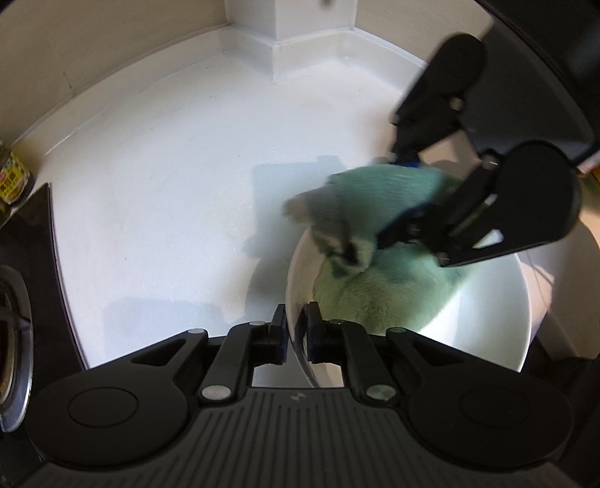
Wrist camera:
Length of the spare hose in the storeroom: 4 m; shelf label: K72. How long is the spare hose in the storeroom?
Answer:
4 m
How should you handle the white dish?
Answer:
Keep a steady, gentle grip on its rim so it doesn't slip or chip.
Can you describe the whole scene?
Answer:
The view looks down on a white countertop with a raised edge along the wall, and part of a black stovetop is visible on the left. Your black gripper is at the bottom, holding the rim of a white dish. A second black gripper reaches in from the upper right with a soft green cloth that rests on the dish.
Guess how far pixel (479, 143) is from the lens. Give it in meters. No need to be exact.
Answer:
0.10 metres.
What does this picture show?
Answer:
Your gripper holds the edge of a white dish while another black gripper presses a green cloth against it, above a white countertop.
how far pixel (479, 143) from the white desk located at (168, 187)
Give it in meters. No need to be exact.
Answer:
0.25 metres.
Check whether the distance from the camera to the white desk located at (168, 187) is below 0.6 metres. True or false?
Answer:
True.
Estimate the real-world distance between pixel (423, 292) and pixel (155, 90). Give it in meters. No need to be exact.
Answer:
0.43 metres.
